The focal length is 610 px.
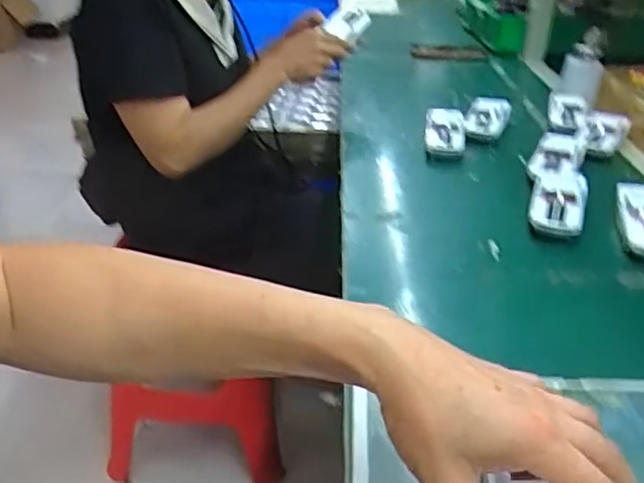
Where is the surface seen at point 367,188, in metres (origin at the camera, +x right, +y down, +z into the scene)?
(0.057, -0.068, 0.788)

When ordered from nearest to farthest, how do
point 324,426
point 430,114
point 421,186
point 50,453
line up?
point 421,186, point 430,114, point 50,453, point 324,426

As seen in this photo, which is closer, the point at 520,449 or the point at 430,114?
the point at 520,449

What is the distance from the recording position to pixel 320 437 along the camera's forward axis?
1468 millimetres

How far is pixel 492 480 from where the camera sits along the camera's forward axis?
360 mm

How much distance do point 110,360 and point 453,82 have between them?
121.0 centimetres

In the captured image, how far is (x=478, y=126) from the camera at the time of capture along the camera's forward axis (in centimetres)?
92.6

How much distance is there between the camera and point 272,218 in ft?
3.429

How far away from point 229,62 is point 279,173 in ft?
0.682

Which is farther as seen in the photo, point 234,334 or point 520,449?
point 234,334

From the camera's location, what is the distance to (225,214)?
3.477 ft

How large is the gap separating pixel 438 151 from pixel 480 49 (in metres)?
0.641

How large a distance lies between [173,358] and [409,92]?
4.032 feet

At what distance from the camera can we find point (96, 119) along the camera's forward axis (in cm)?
104.4

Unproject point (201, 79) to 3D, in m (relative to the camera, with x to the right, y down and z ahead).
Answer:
(-0.201, -0.270, 1.020)

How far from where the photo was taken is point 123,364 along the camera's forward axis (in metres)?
0.361

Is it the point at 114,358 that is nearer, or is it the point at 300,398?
the point at 114,358

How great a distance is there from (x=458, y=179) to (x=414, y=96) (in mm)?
671

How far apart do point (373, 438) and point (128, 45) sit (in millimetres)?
789

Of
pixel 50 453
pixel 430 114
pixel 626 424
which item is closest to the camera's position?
pixel 626 424

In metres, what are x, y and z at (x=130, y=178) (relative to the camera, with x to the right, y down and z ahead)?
(-0.339, -0.112, 1.079)

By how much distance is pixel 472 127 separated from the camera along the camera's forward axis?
36.91 inches

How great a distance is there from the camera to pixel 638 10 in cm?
135.9
